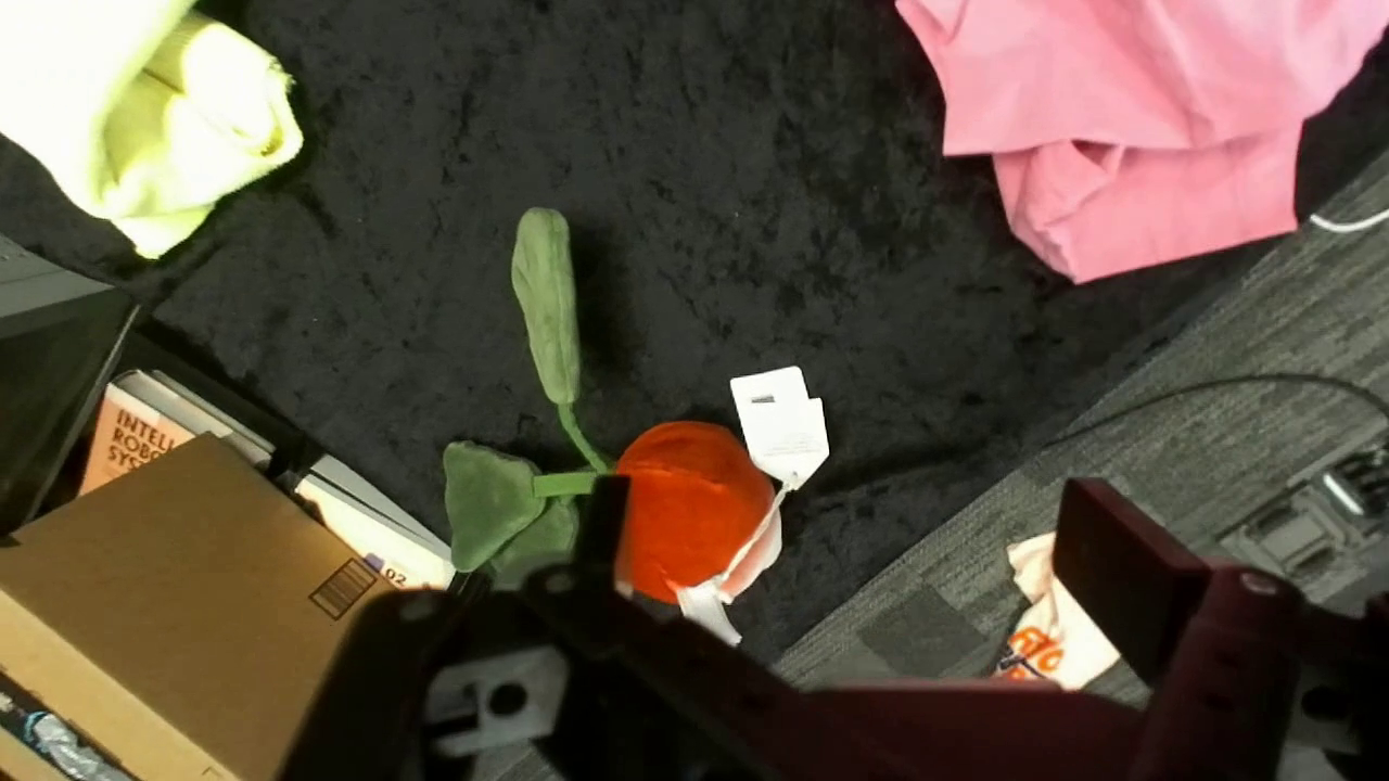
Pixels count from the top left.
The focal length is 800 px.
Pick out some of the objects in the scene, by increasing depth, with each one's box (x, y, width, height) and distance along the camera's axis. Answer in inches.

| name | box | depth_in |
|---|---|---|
| pink cloth | [897, 0, 492, 282] | 10.6 |
| yellow cloth | [0, 0, 303, 258] | 13.6 |
| cardboard box | [0, 437, 391, 344] | 27.9 |
| book | [294, 457, 163, 133] | 34.4 |
| book | [78, 370, 194, 125] | 34.9 |
| white cloth | [995, 533, 125, 157] | 53.8 |

